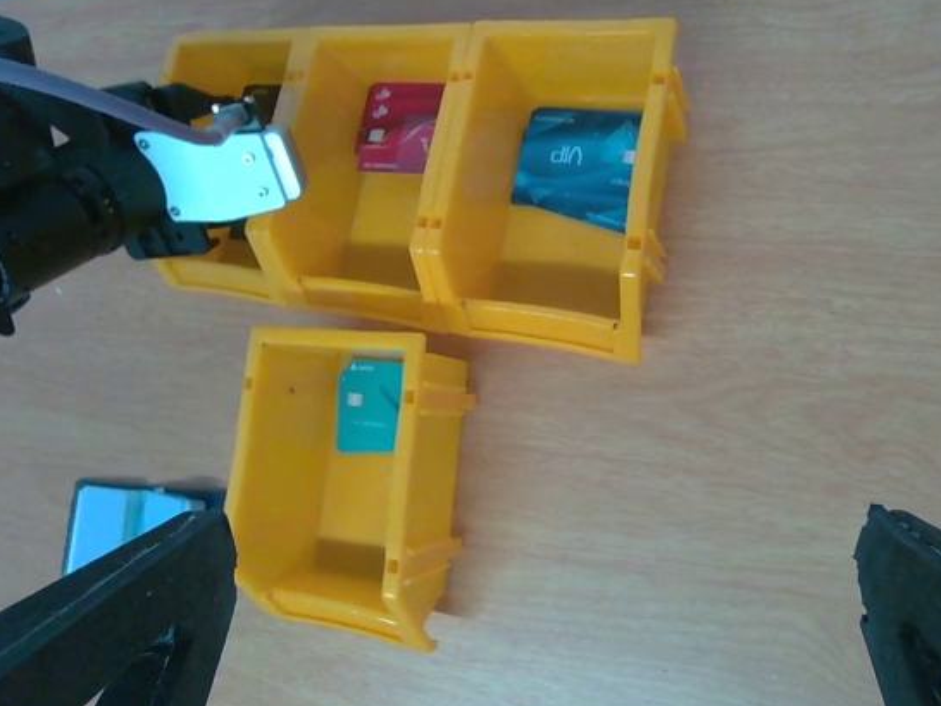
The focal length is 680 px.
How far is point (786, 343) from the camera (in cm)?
37.7
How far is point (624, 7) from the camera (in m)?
0.449
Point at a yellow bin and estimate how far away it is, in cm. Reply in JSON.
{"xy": [343, 534], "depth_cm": 44.6}
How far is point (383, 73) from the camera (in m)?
0.464
